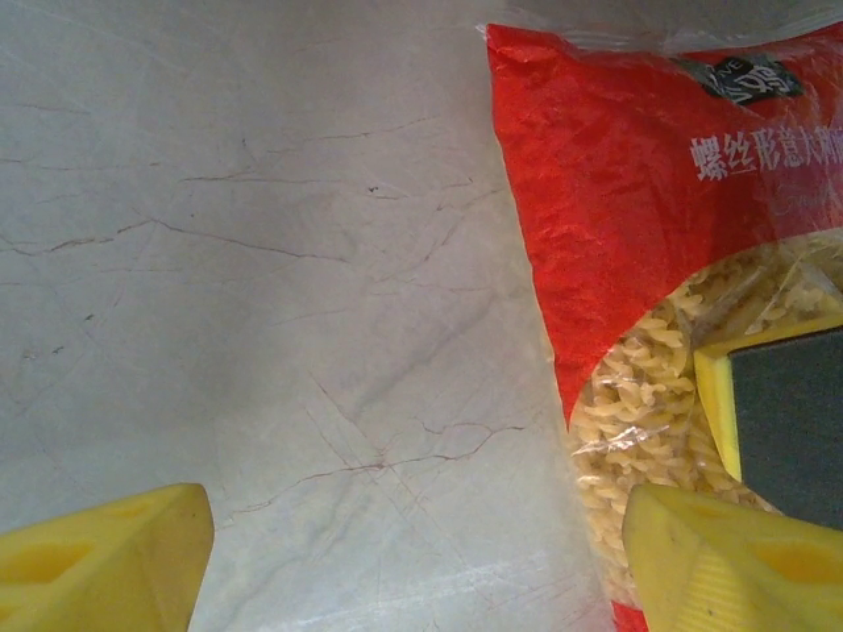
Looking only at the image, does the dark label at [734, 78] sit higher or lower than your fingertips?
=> In the image, the dark label at [734, 78] appears higher than the fingertips.
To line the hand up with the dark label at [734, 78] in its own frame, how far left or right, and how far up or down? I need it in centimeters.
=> Shift 10.8 centimeters to the right and 6.9 centimeters up.
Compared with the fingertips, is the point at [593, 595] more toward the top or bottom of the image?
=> The point at [593, 595] is nearer the bottom of the image than the fingertips.
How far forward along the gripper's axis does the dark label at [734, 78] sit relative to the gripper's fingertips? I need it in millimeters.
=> 122 millimeters forward.
